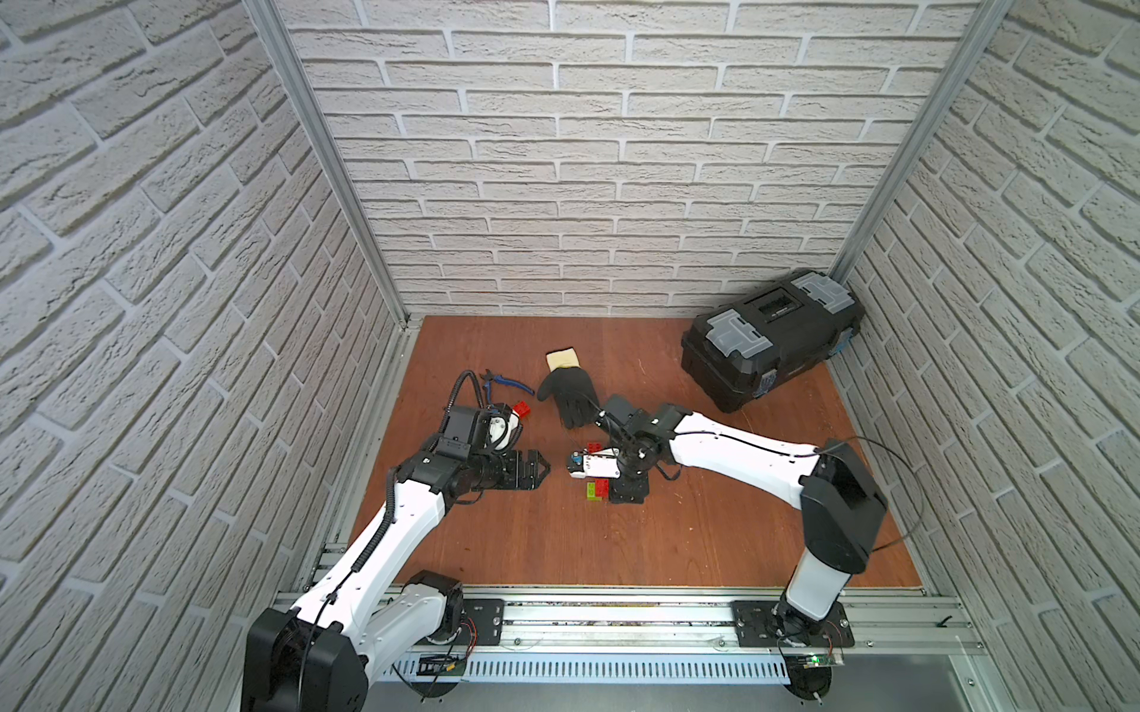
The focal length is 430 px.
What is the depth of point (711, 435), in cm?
56.7
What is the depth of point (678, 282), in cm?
118.6
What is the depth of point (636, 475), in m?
0.731
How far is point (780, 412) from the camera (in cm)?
104.0
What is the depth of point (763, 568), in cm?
82.3
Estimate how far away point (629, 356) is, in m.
1.145
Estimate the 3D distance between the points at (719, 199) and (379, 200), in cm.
78.9
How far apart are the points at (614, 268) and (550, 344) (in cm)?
26.9
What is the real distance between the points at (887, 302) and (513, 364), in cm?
89.3
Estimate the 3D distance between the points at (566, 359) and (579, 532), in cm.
43.8
